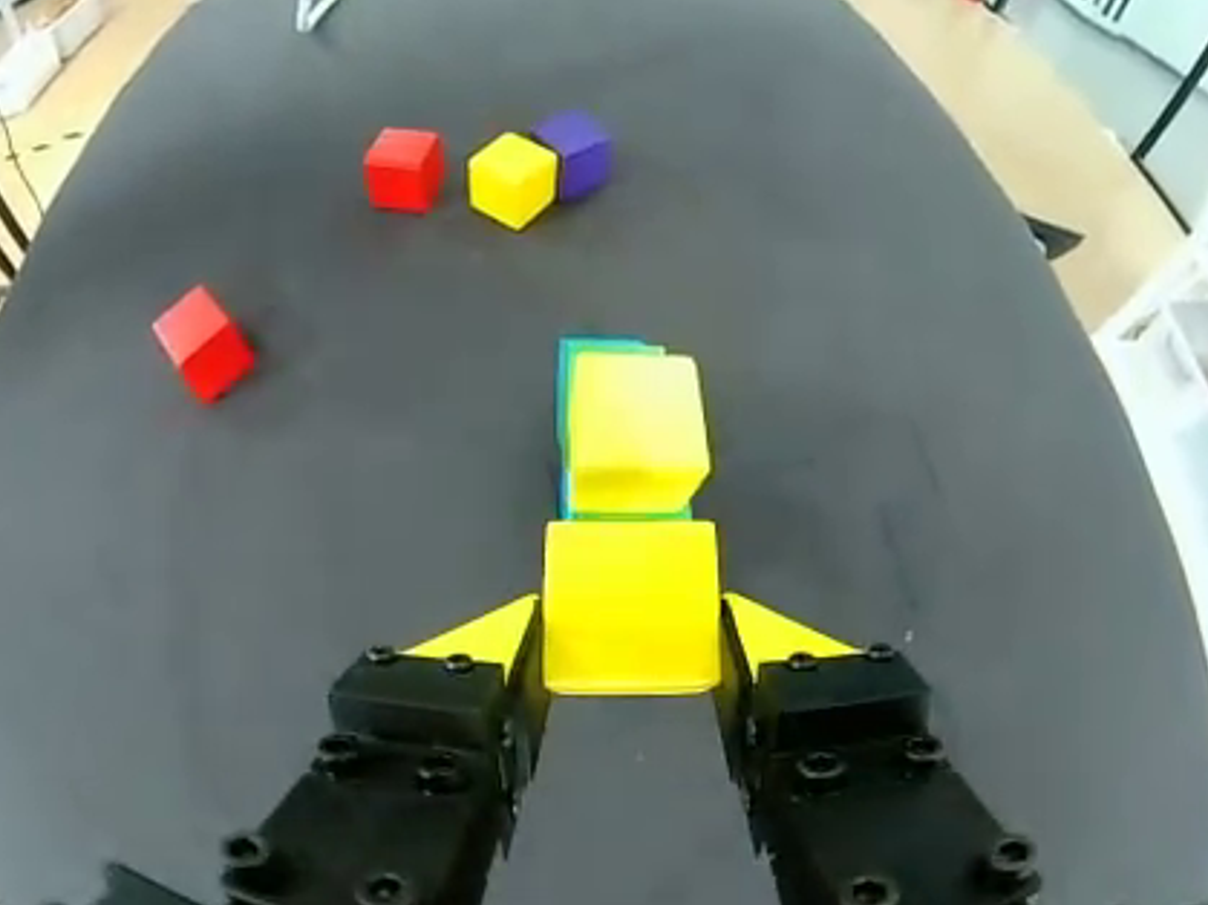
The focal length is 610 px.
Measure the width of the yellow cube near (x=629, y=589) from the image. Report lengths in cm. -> 3.1
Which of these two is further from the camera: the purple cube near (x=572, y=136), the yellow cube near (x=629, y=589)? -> purple cube
